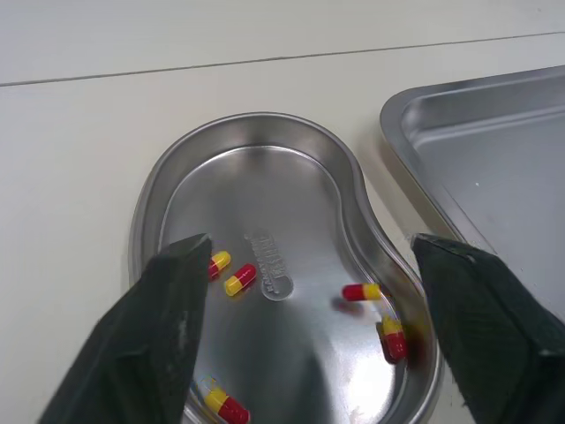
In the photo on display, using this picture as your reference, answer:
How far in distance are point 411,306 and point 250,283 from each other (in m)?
0.071

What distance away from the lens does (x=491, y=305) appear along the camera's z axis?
6.6 cm

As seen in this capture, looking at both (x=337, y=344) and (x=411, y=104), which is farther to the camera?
(x=411, y=104)

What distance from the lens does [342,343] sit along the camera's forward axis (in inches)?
5.64

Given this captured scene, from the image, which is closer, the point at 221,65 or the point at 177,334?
the point at 177,334

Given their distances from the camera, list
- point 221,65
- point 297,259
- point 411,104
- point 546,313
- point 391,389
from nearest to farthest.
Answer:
point 546,313 → point 391,389 → point 297,259 → point 411,104 → point 221,65

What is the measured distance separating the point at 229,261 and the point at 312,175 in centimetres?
6.8

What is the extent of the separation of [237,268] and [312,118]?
11.6cm

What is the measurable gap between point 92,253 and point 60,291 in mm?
20

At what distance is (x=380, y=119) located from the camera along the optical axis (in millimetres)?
212

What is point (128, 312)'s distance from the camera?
0.206 feet

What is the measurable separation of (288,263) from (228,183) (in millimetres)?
58

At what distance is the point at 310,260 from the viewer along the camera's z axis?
166mm

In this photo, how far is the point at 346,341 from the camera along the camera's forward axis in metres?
0.143

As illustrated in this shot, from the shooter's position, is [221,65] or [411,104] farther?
[221,65]

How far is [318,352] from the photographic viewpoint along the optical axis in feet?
0.463

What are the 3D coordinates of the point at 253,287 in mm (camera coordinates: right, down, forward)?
(-15, 35, 158)

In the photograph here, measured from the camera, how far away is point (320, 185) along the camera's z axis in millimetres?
191

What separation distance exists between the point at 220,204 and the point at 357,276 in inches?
3.14

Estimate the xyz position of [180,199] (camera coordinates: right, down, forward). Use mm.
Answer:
(-53, -6, 172)

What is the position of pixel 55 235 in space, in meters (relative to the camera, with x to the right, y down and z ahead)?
(-0.109, 0.011, 0.161)

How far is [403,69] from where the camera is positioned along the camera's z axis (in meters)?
0.278

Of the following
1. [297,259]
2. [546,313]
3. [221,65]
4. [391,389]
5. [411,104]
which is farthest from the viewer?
[221,65]
